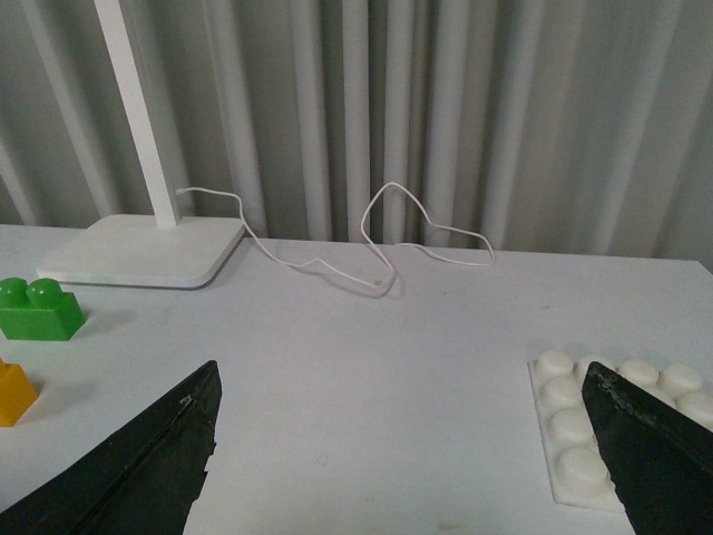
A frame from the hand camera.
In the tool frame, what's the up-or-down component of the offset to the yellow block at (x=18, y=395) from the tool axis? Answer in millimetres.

The vertical component of the yellow block at (x=18, y=395)'s offset from the gripper axis, in the wrist image, is 187 mm down.

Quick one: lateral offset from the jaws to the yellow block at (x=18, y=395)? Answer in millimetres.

The left/right gap between the gripper fingers and the yellow block at (x=18, y=395) measures 275 mm left.

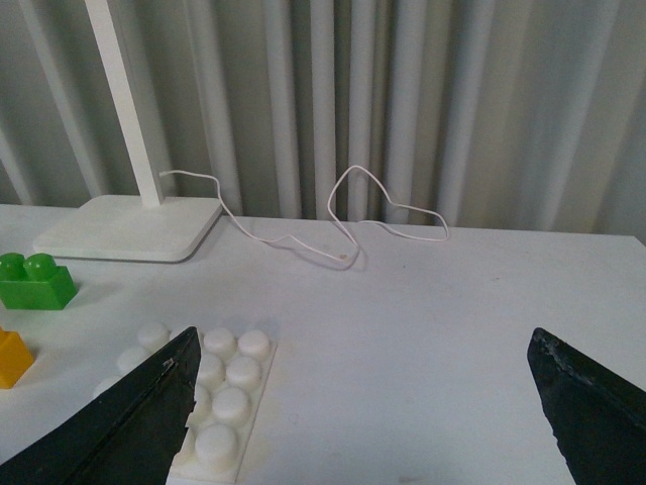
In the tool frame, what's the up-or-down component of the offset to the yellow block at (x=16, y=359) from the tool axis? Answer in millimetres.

The vertical component of the yellow block at (x=16, y=359)'s offset from the gripper axis, in the wrist image, is 186 mm down.

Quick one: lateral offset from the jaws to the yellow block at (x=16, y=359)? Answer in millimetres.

The left/right gap between the gripper fingers and the yellow block at (x=16, y=359) measures 274 mm left.

